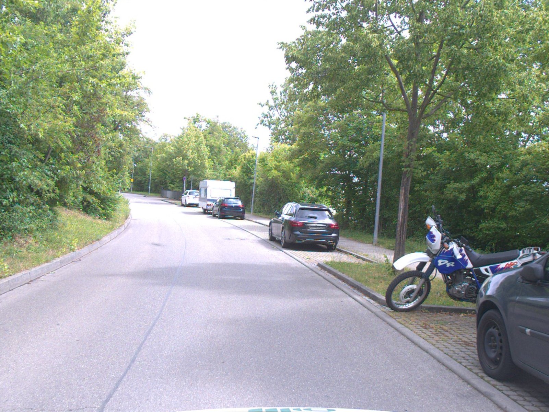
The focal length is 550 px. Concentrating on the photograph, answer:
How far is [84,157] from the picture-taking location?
48.2 feet

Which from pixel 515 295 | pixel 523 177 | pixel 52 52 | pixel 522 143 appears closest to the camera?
pixel 515 295

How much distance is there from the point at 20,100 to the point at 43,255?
306cm

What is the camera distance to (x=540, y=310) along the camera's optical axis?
14.3ft

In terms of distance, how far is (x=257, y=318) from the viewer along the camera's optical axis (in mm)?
7488

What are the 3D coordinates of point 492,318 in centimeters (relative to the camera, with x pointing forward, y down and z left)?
(513, 98, -200)

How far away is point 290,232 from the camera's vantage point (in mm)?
17574

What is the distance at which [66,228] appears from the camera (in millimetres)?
15966

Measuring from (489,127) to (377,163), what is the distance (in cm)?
1172

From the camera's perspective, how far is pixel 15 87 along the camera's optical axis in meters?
9.18

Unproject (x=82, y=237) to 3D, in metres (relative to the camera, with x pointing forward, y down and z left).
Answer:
(15.78, 0.85, 5.52)

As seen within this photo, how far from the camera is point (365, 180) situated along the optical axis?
84.0 ft

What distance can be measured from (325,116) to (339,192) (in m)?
4.64

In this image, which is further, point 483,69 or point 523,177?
point 523,177

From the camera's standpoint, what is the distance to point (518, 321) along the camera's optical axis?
4594 millimetres

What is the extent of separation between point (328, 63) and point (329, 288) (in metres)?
3.95

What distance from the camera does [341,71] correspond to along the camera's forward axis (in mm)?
11192

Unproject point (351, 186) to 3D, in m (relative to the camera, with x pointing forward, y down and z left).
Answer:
(26.89, -0.92, -3.75)

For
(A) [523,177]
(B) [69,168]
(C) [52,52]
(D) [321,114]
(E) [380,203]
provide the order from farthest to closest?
(D) [321,114]
(E) [380,203]
(A) [523,177]
(B) [69,168]
(C) [52,52]

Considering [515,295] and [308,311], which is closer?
[515,295]

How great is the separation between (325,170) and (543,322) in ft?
76.7

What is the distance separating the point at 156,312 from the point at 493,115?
696 cm

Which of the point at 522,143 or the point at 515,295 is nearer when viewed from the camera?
the point at 515,295
